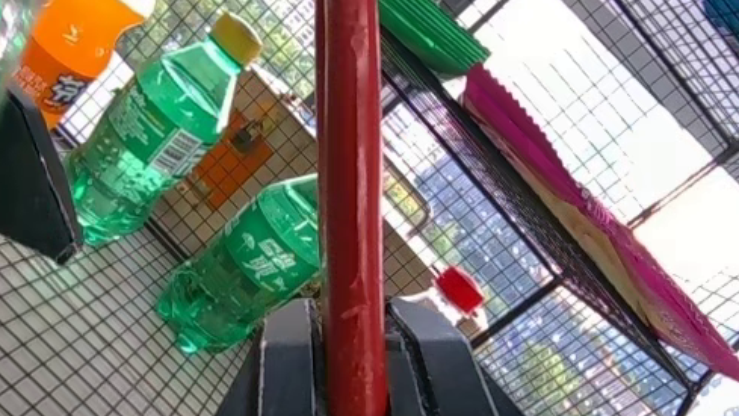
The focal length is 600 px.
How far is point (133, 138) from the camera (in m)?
0.324
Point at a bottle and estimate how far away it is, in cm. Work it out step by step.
Location: (159, 126)
Edges: (120, 91), (197, 160)
Span in pixels = sqrt((197 - 120)^2 + (160 - 91)^2) = 103 px
Real span ≈ 5.6 cm
Depth = focal length * real span / span in pixels = 600 * 5.6 / 103 = 32.6 cm
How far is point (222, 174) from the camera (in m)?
0.457
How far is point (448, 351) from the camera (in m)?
0.075
